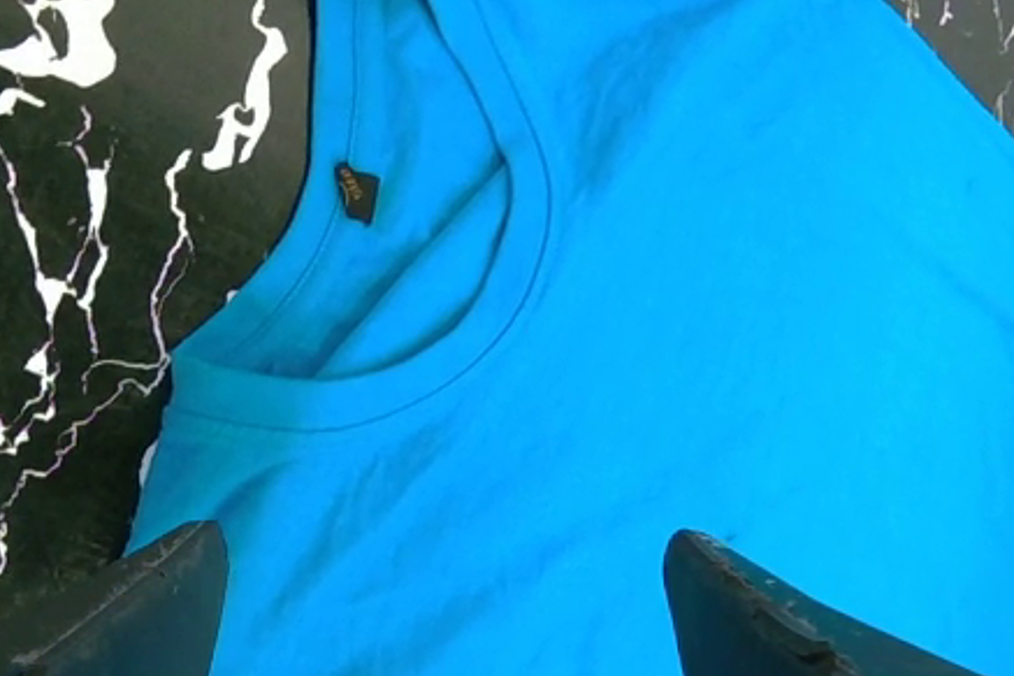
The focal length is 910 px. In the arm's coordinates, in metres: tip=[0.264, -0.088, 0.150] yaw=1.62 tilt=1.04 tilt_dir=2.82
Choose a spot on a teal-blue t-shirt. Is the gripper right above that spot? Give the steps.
Teal-blue t-shirt: pixel (704, 263)
Going straight down, the gripper lands at: (204, 526)
Offset right in the image ≈ 0.206 m
Offset up in the image ≈ 0.107 m
Image right, in the arm's axes = (cos(yaw), sin(yaw)) = (cos(1.62), sin(1.62)) = (-0.049, 0.999)
Image up, in the arm's axes = (-sin(yaw), cos(yaw)) = (-0.999, -0.049)
Move = offset right × image right + offset up × image up = 0.206 × (-0.049, 0.999) + 0.107 × (-0.999, -0.049) = (-0.117, 0.201) m
Target = tip + move = (0.264, -0.088) + (-0.117, 0.201) = (0.147, 0.113) m
Distance to move = √((-0.117)² + 0.201²) = 0.233 m
Lined up (within 0.02 m)? 0.233 ≥ 0.02, so no
